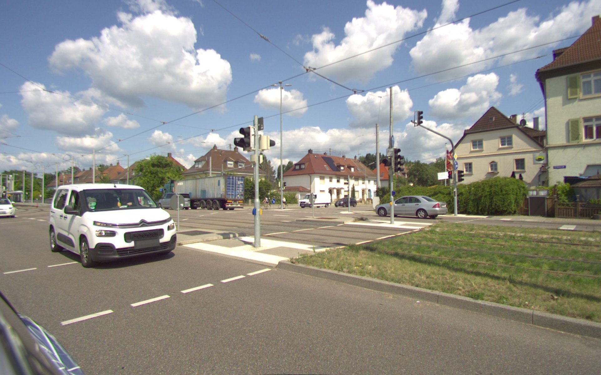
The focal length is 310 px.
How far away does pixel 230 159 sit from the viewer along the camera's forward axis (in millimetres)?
61495

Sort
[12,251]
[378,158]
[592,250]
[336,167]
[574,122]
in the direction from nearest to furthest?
[592,250] → [12,251] → [574,122] → [378,158] → [336,167]

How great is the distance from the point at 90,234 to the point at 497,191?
23.0 metres

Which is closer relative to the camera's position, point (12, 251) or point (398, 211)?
point (12, 251)

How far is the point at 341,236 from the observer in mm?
10660

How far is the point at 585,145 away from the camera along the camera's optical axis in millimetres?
21384

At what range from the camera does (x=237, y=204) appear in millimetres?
33160

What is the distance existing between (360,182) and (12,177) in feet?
208

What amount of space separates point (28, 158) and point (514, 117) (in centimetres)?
6515

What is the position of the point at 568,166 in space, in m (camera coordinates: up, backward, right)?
(1.39, -21.92, 19.14)

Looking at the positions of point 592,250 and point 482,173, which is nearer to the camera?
point 592,250

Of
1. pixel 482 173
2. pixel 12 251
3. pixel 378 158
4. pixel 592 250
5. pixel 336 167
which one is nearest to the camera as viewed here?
pixel 592 250

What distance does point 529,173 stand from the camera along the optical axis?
38034mm

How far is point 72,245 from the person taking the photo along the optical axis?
697 centimetres

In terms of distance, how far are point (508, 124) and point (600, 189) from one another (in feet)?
70.8

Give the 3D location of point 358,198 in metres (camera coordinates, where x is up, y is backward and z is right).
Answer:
(-2.76, -73.87, 14.83)

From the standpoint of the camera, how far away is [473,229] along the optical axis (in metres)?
11.8

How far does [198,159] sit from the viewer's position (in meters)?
61.3

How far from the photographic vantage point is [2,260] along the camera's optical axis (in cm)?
727

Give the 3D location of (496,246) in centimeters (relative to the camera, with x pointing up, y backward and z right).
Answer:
(-153, -818, 526)

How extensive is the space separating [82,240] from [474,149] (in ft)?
152

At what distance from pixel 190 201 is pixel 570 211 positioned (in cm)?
3210

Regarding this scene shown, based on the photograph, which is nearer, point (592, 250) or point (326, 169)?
point (592, 250)
